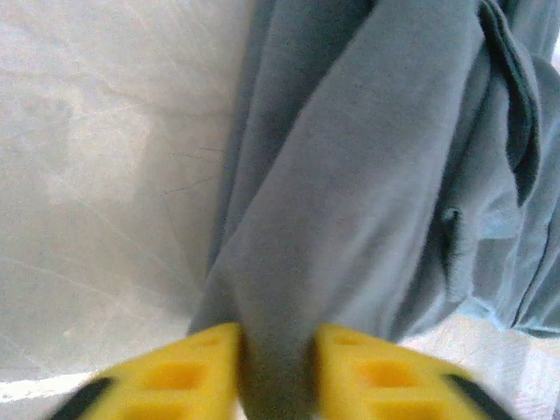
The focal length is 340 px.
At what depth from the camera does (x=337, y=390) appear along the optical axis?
65 millimetres

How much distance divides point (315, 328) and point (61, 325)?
7.5cm

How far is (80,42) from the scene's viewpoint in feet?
0.304

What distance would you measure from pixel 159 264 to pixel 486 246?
203 mm

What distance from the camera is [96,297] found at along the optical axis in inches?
4.17

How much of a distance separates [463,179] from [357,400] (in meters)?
0.166

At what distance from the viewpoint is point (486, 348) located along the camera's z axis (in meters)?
0.324

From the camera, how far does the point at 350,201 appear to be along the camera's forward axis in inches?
4.16

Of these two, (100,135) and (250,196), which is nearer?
(100,135)

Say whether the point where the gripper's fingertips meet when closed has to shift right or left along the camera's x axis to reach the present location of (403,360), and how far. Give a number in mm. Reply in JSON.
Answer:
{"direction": "right", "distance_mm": 25}

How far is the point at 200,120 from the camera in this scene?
0.384ft

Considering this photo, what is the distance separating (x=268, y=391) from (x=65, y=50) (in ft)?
0.347

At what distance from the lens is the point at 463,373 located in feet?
0.211

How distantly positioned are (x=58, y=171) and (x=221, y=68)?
62mm

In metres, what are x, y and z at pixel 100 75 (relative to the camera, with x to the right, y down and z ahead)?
(-0.050, -0.039, 0.097)

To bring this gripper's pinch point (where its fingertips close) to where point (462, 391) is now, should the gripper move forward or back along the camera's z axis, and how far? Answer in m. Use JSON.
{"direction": "back", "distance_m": 0.034}

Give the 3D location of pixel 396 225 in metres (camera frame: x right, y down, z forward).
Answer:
(0.041, 0.005, 0.117)

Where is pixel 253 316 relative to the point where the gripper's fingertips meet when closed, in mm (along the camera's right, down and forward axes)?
(-7, -7, 1)

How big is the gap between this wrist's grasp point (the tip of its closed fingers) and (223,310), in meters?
0.019

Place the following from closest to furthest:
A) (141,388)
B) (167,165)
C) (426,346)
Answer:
(141,388)
(167,165)
(426,346)

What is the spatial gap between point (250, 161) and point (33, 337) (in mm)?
85

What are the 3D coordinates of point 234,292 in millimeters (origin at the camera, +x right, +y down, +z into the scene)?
(-12, 24, 100)

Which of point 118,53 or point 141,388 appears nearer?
point 141,388

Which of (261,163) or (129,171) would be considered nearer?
(129,171)

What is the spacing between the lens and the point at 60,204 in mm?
96

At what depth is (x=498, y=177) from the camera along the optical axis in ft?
0.622

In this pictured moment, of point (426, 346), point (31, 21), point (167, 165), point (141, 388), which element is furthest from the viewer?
point (426, 346)
